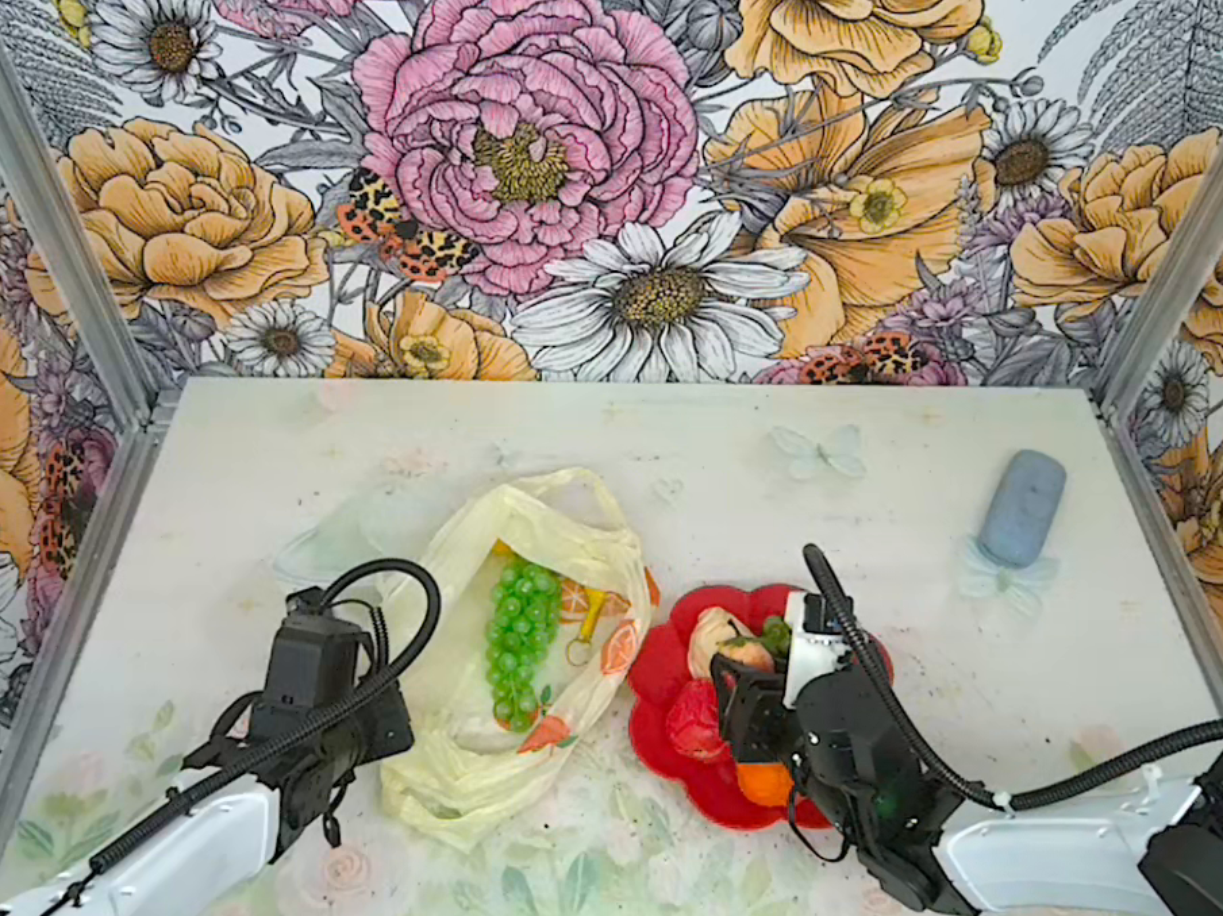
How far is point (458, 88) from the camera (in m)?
0.98
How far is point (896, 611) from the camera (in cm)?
105.7
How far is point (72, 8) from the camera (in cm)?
92.0
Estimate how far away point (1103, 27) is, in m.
0.93
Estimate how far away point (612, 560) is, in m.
0.98
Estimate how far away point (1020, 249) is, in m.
1.13
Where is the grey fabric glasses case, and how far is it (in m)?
(1018, 522), 1.087 m
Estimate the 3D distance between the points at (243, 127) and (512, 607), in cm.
53.9
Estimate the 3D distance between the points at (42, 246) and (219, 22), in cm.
31.6
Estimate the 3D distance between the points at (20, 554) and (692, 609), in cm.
67.3
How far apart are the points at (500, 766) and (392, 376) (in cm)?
56.6
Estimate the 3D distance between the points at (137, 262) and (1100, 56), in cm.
100.3
